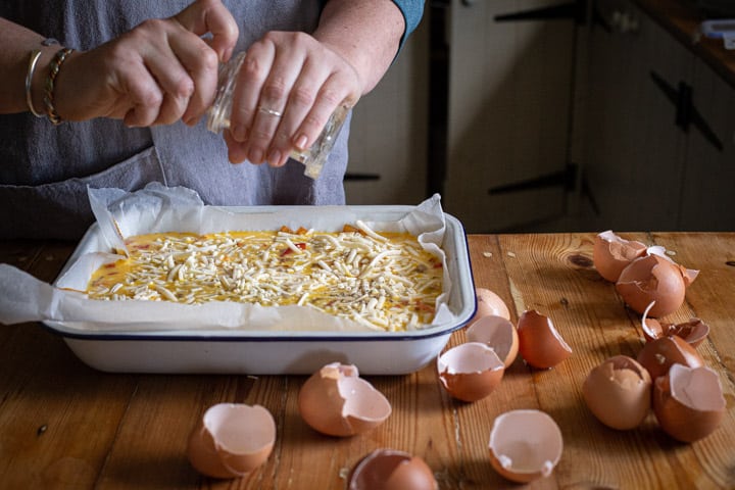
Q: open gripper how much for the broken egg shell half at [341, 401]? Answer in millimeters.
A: About 47mm across.
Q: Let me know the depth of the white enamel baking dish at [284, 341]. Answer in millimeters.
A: I'd say 874mm.
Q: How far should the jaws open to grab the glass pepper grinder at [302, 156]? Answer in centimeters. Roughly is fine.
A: 5cm, roughly.
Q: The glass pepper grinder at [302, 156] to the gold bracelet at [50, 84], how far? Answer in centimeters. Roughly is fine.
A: About 19cm.
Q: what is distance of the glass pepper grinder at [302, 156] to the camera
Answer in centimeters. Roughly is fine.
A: That's 96cm.
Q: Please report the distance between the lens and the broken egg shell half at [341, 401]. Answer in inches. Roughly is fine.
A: The camera is 33in from the broken egg shell half at [341, 401].
